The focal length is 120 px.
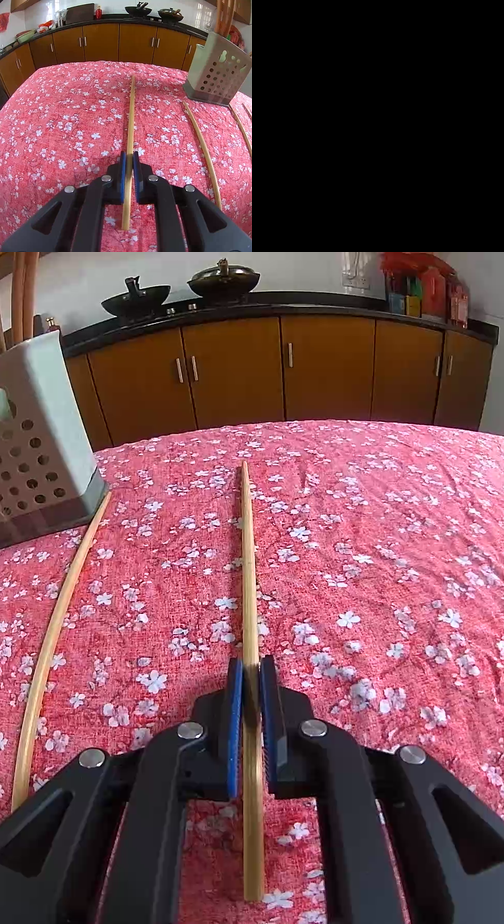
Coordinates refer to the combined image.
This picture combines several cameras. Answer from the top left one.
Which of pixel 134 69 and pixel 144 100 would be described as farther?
pixel 134 69

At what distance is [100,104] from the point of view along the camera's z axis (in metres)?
0.186

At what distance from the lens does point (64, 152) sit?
0.425 ft

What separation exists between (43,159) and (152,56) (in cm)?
136.9

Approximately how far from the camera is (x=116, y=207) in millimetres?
97

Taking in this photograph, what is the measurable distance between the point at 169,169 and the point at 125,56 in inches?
51.99

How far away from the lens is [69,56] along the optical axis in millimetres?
1108

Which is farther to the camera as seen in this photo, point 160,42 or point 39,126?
point 160,42

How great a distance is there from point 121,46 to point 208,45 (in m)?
1.189

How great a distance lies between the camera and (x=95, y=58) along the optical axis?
1166 mm

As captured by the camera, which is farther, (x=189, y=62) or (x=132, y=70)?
(x=189, y=62)

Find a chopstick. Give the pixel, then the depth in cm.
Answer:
(131, 116), 16.7 cm

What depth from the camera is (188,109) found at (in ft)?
0.618

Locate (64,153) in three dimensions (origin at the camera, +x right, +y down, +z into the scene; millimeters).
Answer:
(-75, 33, 129)

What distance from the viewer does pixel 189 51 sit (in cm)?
103.1

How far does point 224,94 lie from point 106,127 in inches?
10.01

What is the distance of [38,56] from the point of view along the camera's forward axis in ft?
3.349

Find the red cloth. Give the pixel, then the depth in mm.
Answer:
[55,120], 161 mm

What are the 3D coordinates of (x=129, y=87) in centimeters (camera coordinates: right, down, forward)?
(0.7, -7.4, 22.1)
